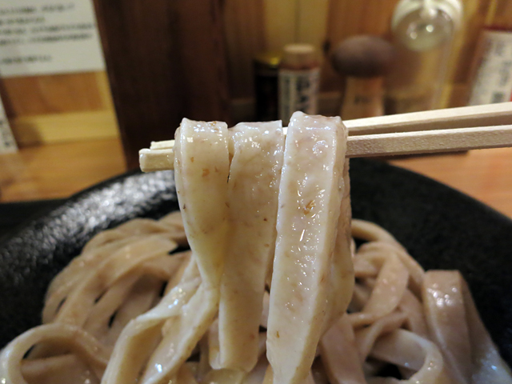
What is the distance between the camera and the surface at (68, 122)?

About 20.3 inches.

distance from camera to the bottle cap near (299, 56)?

About 16.1 inches.

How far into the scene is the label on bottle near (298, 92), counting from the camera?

About 16.8 inches.

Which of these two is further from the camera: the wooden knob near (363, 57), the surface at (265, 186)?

The wooden knob near (363, 57).

